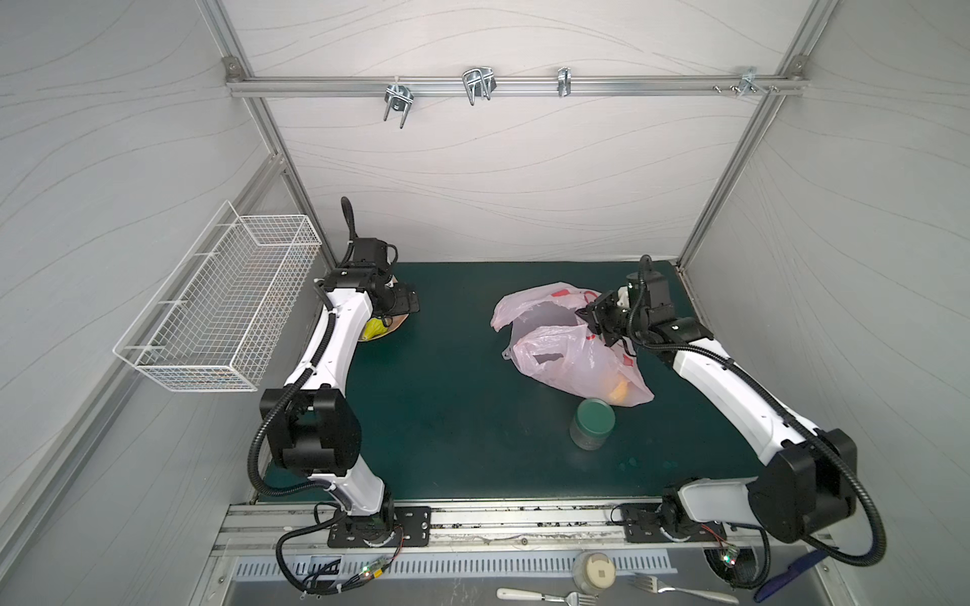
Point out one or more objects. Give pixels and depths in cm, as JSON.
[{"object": "clear jar green lid", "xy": [589, 431], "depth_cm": 77.7}]
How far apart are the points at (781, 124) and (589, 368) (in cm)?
74.6
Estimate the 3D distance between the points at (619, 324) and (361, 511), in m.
0.559
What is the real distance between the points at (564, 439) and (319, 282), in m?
0.633
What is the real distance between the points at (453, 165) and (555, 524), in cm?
88.6
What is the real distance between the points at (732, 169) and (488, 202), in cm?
67.2
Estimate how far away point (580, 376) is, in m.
0.786
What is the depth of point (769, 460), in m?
0.449
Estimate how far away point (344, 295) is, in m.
0.570
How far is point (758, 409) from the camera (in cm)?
46.6
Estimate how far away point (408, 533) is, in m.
0.738
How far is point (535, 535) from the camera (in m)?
0.741
